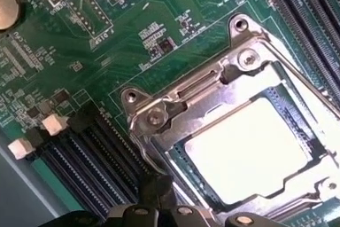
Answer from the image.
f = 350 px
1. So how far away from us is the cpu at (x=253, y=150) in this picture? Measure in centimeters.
15
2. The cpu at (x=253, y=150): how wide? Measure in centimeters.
4
